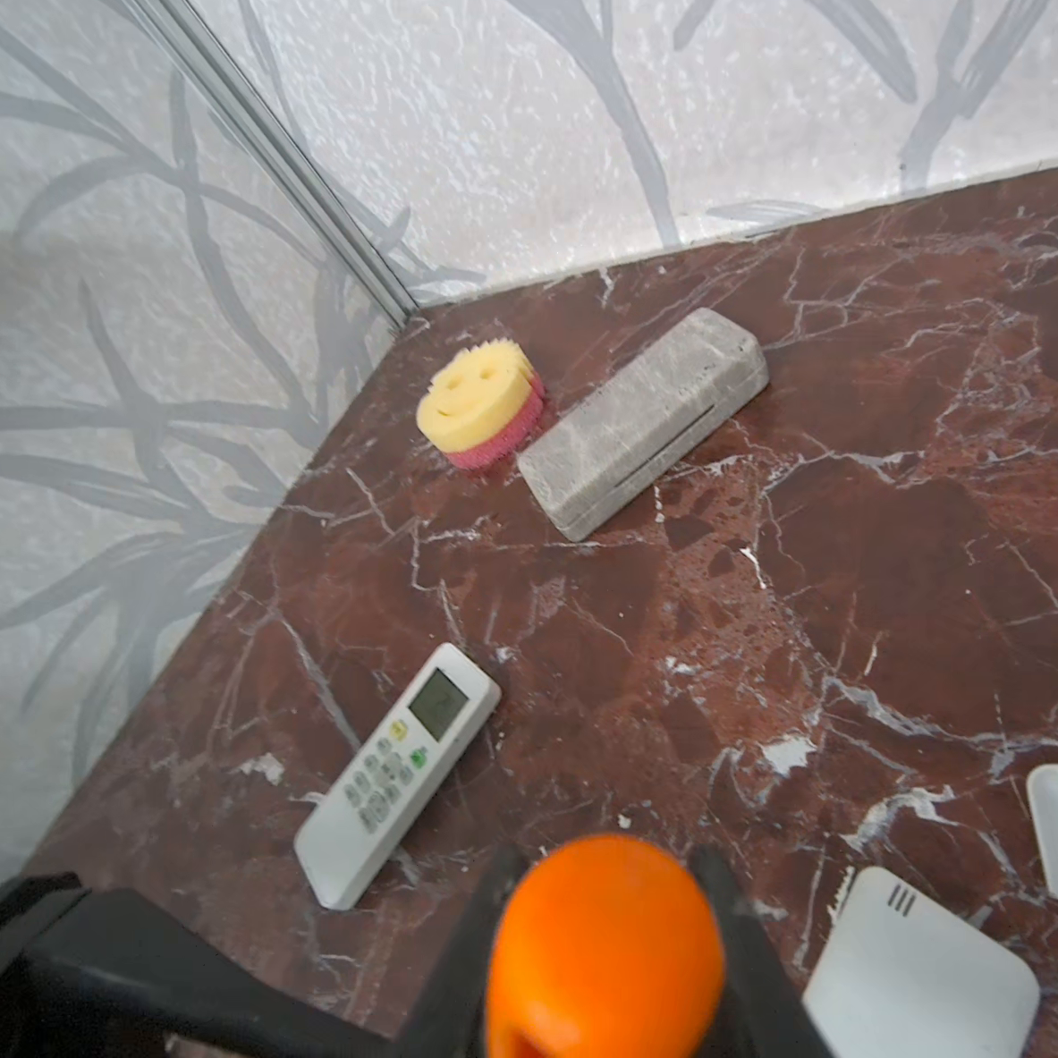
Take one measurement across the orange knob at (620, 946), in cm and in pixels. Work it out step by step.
Actual size ≈ 2.1 cm
Edge pixels: (494, 946), (721, 946)
Apparent size = 721 − 494 = 227 px
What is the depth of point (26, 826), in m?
0.536
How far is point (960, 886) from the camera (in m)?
0.207
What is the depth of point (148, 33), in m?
0.570
